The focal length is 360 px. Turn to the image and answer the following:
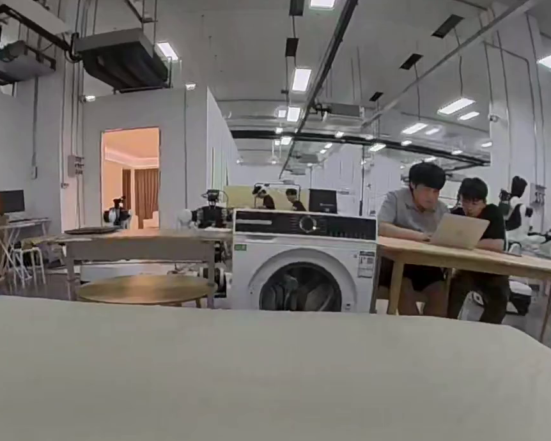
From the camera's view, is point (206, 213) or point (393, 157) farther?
point (393, 157)

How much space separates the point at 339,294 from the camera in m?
1.454

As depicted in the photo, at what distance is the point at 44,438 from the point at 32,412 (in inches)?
2.76

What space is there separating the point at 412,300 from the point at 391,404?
1.645m

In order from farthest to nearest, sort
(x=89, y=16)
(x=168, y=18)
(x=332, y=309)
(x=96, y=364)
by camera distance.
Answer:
(x=168, y=18)
(x=89, y=16)
(x=332, y=309)
(x=96, y=364)

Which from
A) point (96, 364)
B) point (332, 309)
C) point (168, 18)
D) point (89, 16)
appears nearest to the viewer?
point (96, 364)

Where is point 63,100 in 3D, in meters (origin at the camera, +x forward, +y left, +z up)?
(5.413, 3.409, 2.281)

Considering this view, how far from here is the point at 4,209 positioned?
4368mm

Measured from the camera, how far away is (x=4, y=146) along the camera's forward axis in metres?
4.795

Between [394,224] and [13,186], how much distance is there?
566.8 centimetres

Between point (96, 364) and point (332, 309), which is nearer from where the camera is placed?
point (96, 364)

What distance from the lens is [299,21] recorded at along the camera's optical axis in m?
7.154

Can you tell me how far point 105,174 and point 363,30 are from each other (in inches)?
241.15

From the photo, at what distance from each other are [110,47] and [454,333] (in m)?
5.461

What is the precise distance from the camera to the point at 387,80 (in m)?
8.394

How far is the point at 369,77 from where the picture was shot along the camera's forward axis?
8361 millimetres

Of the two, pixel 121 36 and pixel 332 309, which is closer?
pixel 332 309

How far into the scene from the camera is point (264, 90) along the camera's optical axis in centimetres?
832.5

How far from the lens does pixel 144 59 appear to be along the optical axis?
504.3cm

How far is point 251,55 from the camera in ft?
26.883

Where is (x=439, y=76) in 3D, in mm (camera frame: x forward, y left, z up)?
(7591, -3734, 3405)

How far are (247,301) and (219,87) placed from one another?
7705 millimetres

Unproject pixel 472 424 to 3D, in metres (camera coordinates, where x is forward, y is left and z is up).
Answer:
(0.423, -0.300, -0.261)
